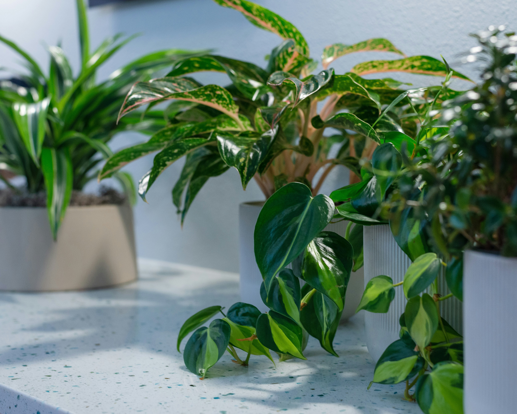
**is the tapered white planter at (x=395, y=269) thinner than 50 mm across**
no

